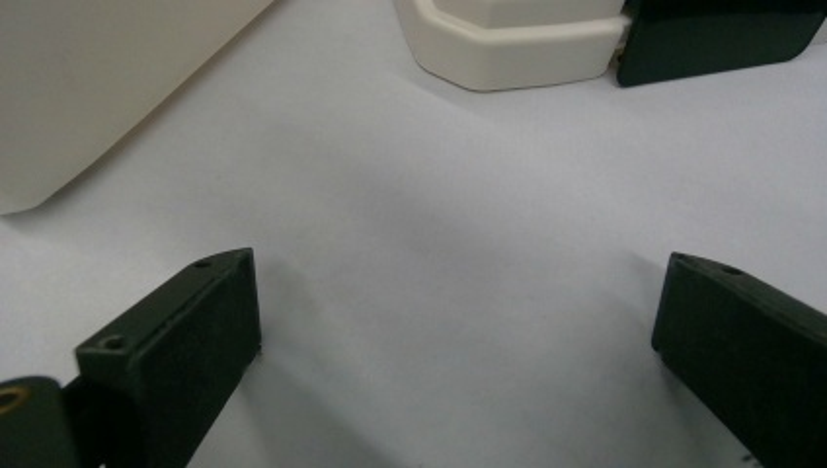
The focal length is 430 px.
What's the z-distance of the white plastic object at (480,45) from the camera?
121 millimeters
